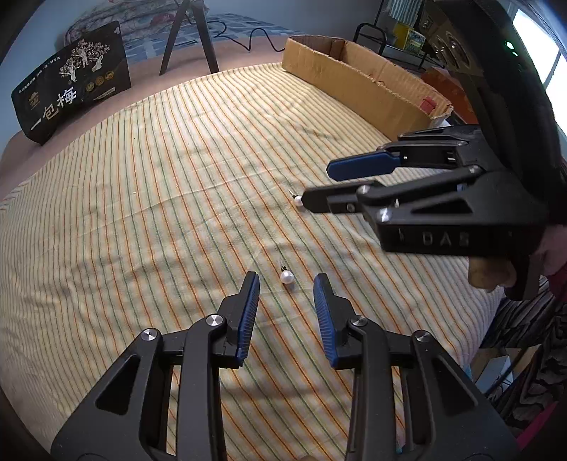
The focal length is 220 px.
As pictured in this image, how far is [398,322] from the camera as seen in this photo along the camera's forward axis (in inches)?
5.40

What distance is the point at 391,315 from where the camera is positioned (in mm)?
140

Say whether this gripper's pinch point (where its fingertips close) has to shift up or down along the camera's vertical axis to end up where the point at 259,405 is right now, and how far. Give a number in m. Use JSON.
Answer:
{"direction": "down", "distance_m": 0.078}

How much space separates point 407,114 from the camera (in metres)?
0.199

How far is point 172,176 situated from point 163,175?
1.1 centimetres

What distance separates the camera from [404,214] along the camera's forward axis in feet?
0.253

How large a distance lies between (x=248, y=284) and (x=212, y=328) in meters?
0.034

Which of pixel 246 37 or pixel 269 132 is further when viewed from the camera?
pixel 246 37

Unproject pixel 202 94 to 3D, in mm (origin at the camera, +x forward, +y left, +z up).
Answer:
(243, 110, 175)

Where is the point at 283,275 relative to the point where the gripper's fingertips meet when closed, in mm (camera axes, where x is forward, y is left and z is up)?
(10, 0, 1)

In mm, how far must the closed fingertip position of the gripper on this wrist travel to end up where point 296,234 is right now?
42

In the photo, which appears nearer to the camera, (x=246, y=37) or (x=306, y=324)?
(x=306, y=324)

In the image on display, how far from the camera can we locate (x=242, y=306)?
3.23 inches

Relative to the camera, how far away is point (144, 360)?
47 mm

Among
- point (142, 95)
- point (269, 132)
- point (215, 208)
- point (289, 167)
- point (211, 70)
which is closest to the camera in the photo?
point (215, 208)

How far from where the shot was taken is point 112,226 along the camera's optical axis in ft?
0.461

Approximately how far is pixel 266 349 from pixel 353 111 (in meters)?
0.295

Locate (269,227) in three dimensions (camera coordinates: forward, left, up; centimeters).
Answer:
(16.1, 1.0, -0.3)

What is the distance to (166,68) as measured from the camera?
0.300 meters

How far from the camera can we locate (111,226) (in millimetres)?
140

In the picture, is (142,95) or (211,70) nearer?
(142,95)

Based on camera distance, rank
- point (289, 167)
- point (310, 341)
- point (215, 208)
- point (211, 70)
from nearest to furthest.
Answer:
1. point (310, 341)
2. point (215, 208)
3. point (289, 167)
4. point (211, 70)

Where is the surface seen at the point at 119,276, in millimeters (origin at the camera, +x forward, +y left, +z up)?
(125, 121, -39)

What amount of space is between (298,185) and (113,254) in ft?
0.536

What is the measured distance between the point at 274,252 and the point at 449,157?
0.458 ft

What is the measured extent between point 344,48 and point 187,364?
51.7 centimetres

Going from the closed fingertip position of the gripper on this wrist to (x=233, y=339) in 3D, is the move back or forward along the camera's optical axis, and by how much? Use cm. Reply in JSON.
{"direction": "back", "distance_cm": 6.5}
